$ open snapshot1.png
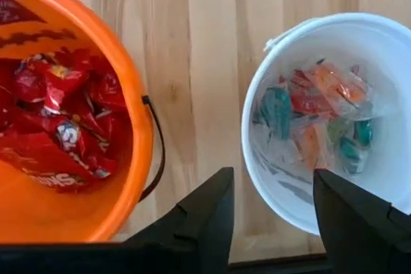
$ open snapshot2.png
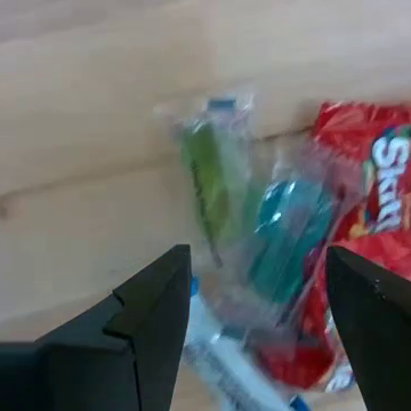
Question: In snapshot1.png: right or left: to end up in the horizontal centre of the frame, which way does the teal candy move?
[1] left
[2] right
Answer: 1

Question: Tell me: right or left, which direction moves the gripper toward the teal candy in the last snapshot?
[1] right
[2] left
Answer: 1

